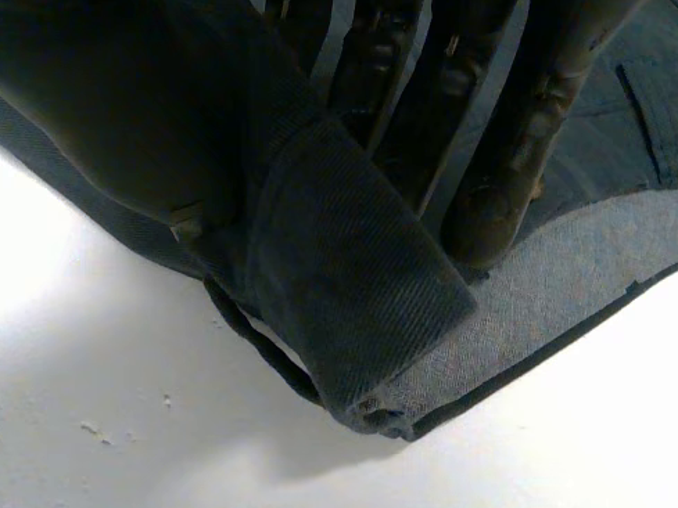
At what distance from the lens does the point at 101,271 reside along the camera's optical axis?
0.133m

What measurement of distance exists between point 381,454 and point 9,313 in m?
0.096

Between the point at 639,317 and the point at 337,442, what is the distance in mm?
129

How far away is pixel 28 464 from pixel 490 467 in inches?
4.41

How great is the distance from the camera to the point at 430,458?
141 millimetres

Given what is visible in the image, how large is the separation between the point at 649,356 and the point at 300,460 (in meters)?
0.133

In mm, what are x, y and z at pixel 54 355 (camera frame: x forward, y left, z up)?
(122, 65, -23)

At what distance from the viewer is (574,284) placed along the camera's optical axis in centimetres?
18.8

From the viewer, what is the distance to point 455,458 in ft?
0.472

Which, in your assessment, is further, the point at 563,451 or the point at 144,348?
the point at 563,451

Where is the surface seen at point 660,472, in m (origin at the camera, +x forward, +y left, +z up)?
(0.171, -0.098, -0.067)

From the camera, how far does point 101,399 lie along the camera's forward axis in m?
0.122

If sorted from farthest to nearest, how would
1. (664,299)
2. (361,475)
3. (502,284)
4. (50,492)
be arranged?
(664,299)
(502,284)
(361,475)
(50,492)

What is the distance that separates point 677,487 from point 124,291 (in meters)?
0.172

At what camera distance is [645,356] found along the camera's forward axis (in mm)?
193

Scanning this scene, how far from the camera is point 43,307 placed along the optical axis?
12.5cm

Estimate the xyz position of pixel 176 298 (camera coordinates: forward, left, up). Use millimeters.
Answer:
(135, 41, -11)

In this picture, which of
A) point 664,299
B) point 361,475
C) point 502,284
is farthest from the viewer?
point 664,299

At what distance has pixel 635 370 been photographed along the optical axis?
18.7 centimetres

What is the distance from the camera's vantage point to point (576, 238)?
20.0cm

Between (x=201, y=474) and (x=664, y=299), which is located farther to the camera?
(x=664, y=299)

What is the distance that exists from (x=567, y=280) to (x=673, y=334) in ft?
0.172

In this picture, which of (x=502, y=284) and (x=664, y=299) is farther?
(x=664, y=299)
